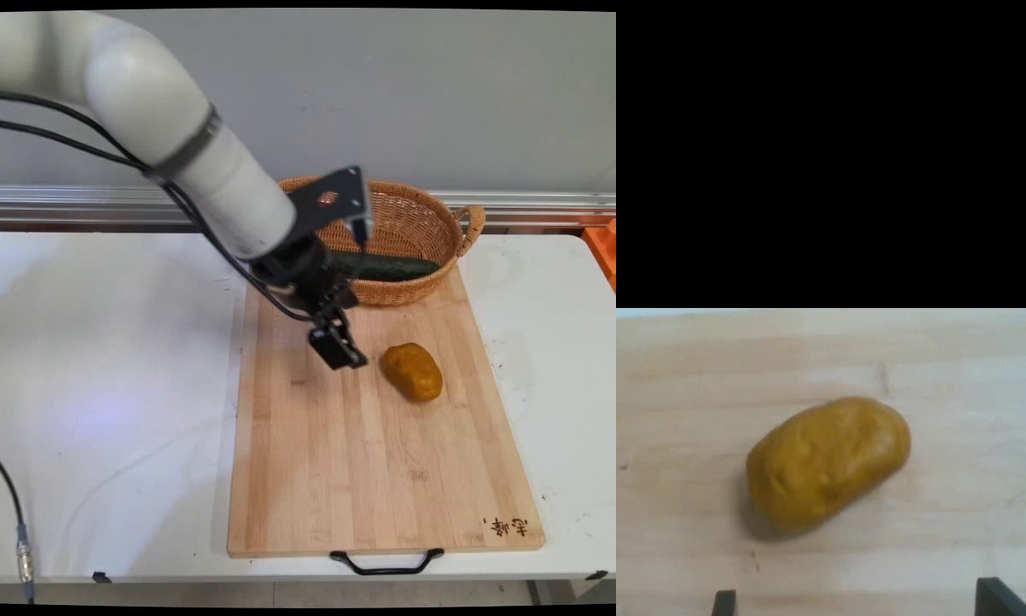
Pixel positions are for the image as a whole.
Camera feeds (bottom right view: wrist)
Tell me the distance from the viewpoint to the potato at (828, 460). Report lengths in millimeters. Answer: Estimated at 270 millimeters.
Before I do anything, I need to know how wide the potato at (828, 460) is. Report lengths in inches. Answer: It's about 2 inches across.
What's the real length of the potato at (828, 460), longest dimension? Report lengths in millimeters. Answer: around 89 millimeters
